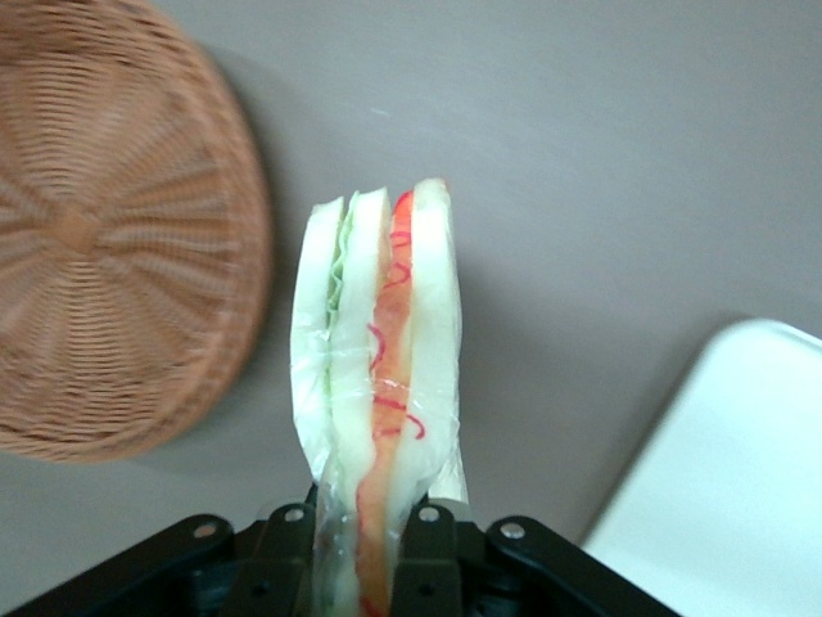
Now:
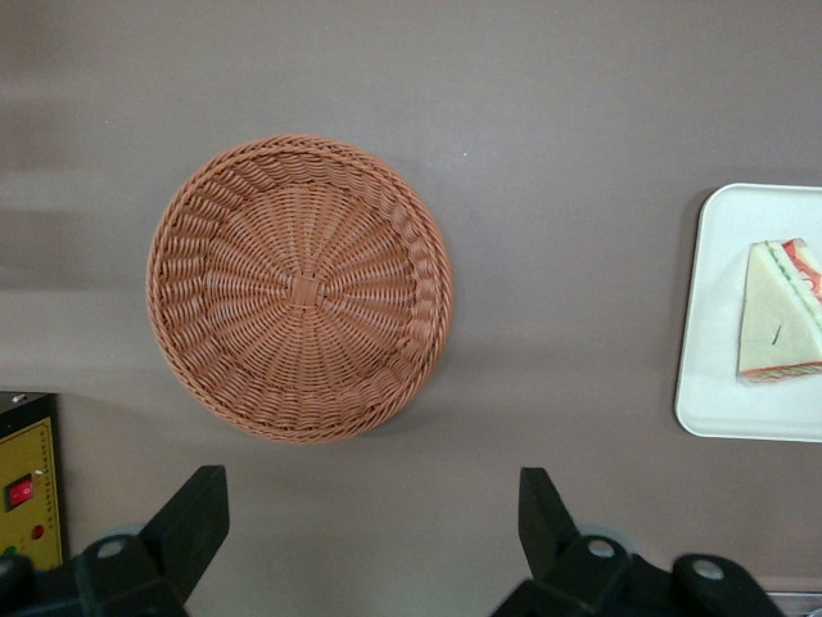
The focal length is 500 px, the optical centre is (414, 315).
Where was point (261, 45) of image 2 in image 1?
out of view
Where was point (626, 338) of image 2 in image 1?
[521, 478]
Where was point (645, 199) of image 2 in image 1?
[632, 291]
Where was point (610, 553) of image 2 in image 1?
on the gripper
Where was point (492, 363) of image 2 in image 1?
hidden
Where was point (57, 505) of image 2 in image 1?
out of view
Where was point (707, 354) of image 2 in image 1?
[629, 548]
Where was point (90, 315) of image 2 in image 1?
out of view
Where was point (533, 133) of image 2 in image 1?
[499, 118]
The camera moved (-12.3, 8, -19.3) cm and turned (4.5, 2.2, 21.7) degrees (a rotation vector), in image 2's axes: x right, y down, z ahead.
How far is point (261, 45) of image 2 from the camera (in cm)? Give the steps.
Same point in image 1: out of view, so can't triangulate
Estimated depth ≈ 49.2 cm
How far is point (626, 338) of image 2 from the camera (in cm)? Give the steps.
Same point in image 1: (521, 478)
Lens distortion: small
With the camera's turn undone = (521, 478) rotated by (-4.5, -2.2, -21.7) degrees = (565, 471)
Disparity in y = 471 − 338 = 133 px
Pixels from centre = 471 − 315 = 156 px
Depth = (focal length × move down − pixels from centre × move ahead) ÷ disparity = (500 × 8 − 156 × (-19.3)) ÷ 133 = (4000 − (-3010.8)) ÷ 133 = 7010.8 ÷ 133 = 52.7 cm
